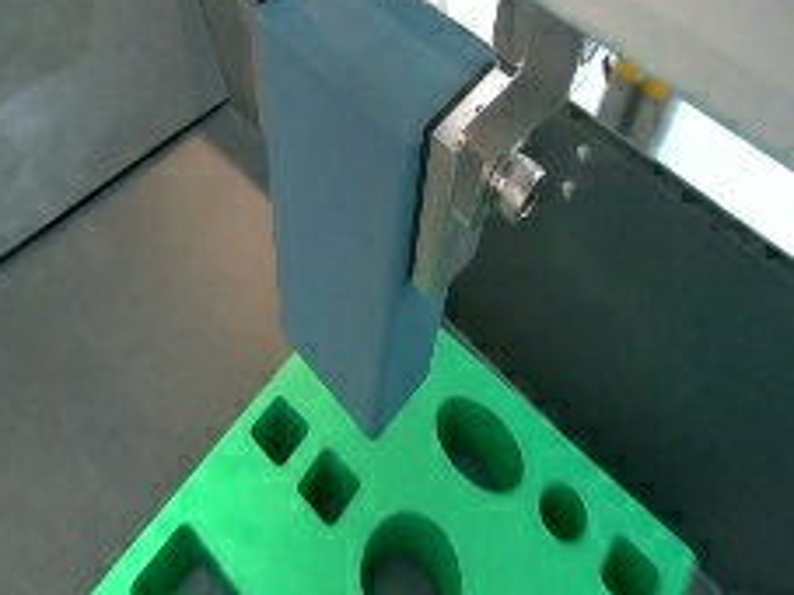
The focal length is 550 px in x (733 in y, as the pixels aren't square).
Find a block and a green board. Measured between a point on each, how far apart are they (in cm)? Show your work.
Block: pixel (358, 71), depth ≈ 12.1 cm
Green board: pixel (536, 565), depth ≈ 28.8 cm
Gap across the image ≈ 17.8 cm
Depth gap = 28.8 - 12.1 = 16.7 cm
Distance = √(gap across the image² + depth gap²) = √(17.8² + 16.7²) = 24.4 cm
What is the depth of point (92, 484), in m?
0.355
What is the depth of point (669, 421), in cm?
32.8
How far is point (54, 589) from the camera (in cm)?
32.4
